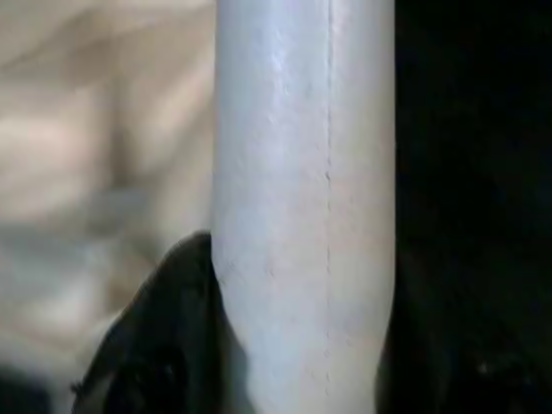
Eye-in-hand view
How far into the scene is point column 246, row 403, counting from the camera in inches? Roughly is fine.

About 3 inches.

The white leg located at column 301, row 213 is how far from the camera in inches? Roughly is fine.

About 3 inches.

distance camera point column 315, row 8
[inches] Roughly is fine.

About 3 inches.

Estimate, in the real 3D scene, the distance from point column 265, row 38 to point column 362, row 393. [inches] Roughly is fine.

About 3 inches.

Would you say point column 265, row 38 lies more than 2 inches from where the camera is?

Yes.

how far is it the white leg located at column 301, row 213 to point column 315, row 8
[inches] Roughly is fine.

About 2 inches.

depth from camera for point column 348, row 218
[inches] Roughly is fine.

About 3 inches.

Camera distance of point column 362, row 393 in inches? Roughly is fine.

About 3 inches.

